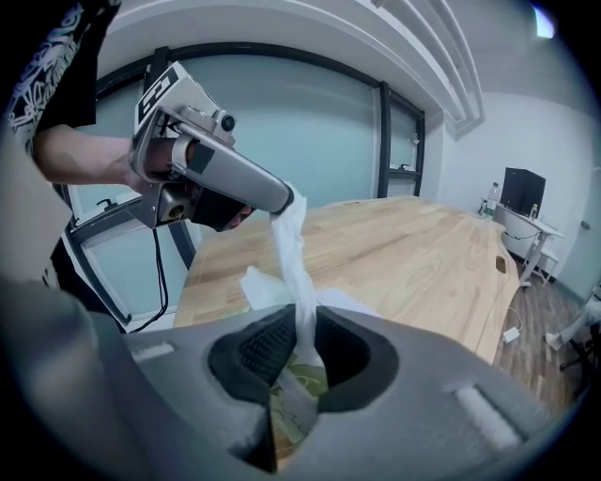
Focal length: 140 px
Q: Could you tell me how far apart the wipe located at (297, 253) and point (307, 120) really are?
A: 1.090 m
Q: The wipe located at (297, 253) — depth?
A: 0.106 m
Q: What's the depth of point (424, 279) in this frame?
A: 0.215 m
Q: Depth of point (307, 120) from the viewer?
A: 0.821 m
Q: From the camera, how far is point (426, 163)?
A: 1.425 m
